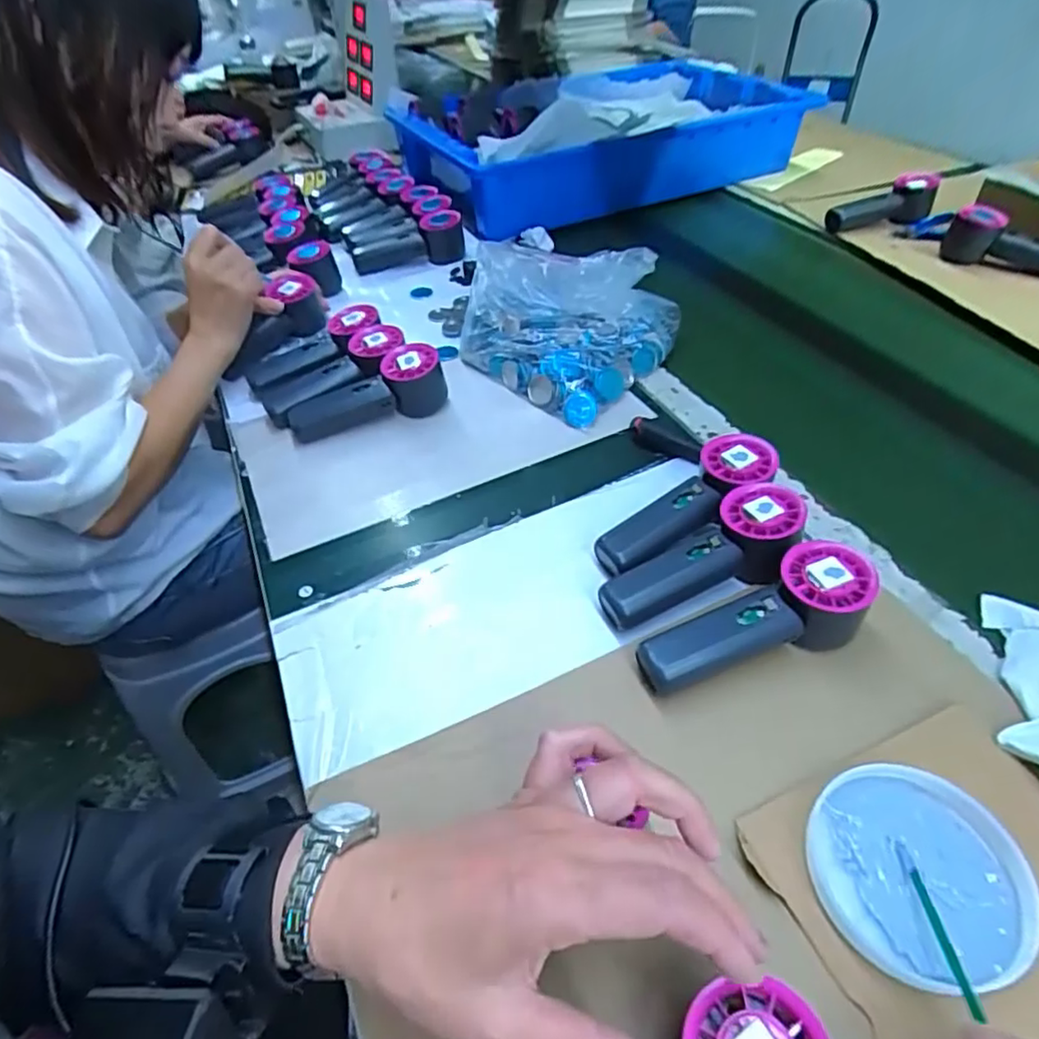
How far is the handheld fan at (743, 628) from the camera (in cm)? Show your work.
Endpoints: (655, 694), (868, 559)
Actual size ≈ 16.4 cm
Size in the image = √((868 − 655)² + (694 − 559)²) = 252 px
Focal length ≈ 630 px
Distance = focal length × actual size ÷ size in the image = 630 × 16.4 ÷ 252 = 41.0 cm
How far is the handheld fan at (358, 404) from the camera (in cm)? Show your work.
Endpoints: (288, 415), (445, 380)
Actual size ≈ 15.9 cm
Size in the image = √((445 − 288)² + (415 − 380)²) = 161 px
Distance = focal length × actual size ÷ size in the image = 630 × 15.9 ÷ 161 = 62.2 cm
